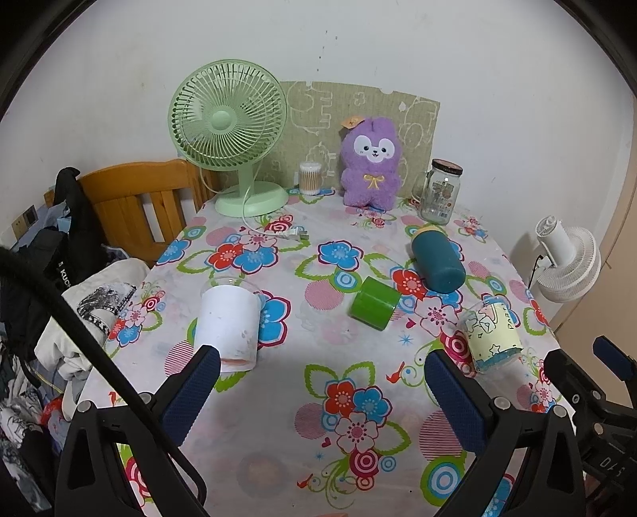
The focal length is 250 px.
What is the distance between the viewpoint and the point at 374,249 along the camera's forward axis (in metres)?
0.420

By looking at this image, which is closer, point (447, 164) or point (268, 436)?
point (268, 436)

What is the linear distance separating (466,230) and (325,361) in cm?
47.7

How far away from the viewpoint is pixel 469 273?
385 millimetres

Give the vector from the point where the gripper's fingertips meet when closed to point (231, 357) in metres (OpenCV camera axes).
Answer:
(-0.079, 0.036, 0.068)

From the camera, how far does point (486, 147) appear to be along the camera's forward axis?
49.4 centimetres

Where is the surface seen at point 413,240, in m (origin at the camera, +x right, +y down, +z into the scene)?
(0.156, -0.063, 0.389)

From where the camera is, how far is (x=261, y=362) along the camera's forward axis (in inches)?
9.94

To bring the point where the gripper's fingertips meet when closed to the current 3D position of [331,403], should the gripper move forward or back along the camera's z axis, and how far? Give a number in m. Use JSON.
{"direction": "forward", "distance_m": 0.090}

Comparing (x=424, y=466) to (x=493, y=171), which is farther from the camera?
(x=493, y=171)

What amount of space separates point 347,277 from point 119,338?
348mm

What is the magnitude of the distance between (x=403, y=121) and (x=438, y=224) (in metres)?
0.272

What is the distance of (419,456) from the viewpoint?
0.174m

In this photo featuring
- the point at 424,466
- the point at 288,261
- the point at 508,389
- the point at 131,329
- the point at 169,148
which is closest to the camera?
the point at 424,466

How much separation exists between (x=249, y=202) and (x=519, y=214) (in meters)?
0.841

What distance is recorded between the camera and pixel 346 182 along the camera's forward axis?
20.44 inches

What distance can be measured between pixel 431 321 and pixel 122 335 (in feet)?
1.405

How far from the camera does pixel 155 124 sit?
46.7 centimetres

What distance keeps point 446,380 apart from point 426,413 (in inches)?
6.64

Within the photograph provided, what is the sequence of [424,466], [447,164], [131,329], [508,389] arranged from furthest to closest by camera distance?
1. [447,164]
2. [131,329]
3. [508,389]
4. [424,466]

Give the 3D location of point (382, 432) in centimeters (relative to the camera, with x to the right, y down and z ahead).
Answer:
(5.9, 15.0, 19.6)

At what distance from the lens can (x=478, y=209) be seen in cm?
62.2

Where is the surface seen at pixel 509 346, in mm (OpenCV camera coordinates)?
(203, 74, 197)

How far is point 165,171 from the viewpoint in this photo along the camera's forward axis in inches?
20.97

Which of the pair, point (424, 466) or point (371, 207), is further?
point (371, 207)

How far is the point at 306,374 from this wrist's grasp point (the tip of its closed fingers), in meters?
0.134

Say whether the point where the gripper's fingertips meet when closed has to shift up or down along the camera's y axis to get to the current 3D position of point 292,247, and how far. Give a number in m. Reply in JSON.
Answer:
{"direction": "up", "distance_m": 0.087}
